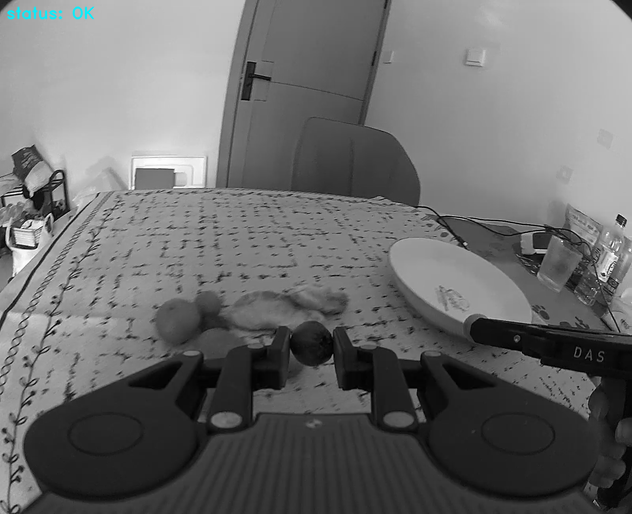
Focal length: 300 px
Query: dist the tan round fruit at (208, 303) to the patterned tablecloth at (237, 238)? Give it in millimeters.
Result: Around 153 mm.
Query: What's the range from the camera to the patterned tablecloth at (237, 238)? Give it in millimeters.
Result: Around 373 mm.
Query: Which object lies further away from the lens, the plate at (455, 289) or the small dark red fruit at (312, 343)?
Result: The plate.
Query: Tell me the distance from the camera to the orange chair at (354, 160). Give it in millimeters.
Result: Around 893 mm.
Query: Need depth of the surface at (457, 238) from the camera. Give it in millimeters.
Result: Around 561 mm.
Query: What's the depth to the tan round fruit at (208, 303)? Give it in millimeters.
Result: Around 236 mm.
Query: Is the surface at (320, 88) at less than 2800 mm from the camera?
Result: Yes.
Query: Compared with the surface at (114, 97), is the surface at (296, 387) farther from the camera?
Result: No.
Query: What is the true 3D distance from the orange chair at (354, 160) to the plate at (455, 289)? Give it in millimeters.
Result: Around 643 mm.
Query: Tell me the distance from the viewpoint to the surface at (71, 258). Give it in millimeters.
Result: Around 261 mm.
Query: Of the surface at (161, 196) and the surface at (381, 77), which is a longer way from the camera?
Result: The surface at (381, 77).
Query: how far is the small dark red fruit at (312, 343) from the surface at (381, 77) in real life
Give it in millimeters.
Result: Around 1874 mm.
